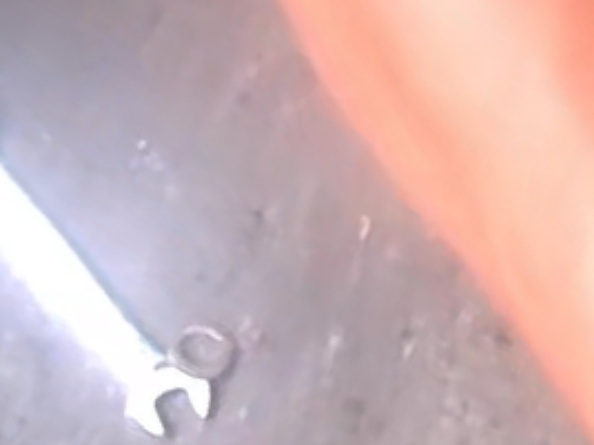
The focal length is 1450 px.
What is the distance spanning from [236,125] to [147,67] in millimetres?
38

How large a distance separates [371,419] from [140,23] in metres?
0.163

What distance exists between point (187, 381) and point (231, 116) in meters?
0.096

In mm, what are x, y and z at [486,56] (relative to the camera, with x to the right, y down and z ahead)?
(31, -27, 238)

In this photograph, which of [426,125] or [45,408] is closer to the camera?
[426,125]

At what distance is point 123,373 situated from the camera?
486mm

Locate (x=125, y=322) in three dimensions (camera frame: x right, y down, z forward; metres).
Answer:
(-0.058, 0.034, 0.491)

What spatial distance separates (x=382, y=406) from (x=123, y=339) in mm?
90

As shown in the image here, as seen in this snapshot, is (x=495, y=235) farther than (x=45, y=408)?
No

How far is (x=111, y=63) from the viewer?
0.515 m

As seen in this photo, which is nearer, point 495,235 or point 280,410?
point 495,235

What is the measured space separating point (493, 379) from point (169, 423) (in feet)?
0.361

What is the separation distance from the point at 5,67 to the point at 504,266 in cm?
30.1

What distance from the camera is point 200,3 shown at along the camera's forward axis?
0.526 metres

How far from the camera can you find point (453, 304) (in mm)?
497

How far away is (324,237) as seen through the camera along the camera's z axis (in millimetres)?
501

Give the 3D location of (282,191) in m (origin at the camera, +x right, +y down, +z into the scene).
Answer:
(-0.005, -0.011, 0.505)

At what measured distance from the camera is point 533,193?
0.240 m

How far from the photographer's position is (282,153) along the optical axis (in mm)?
509

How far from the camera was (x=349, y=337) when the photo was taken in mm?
493

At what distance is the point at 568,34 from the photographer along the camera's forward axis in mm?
234
